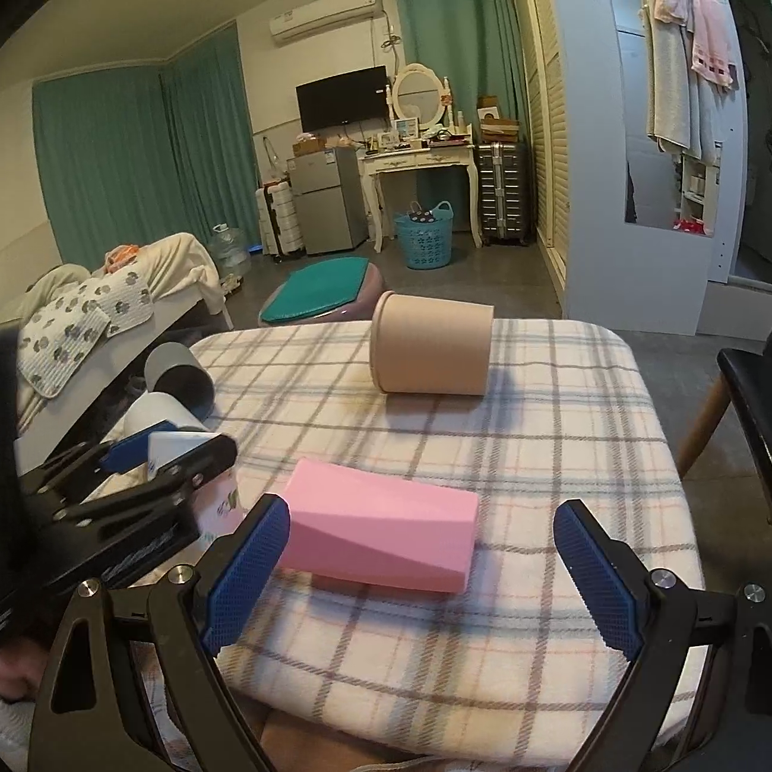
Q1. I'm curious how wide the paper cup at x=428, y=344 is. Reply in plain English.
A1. It measures about 0.087 m.

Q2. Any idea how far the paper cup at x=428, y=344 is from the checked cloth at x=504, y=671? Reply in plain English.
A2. 0.217 m

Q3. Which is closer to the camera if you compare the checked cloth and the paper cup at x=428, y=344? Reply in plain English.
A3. The checked cloth, I think.

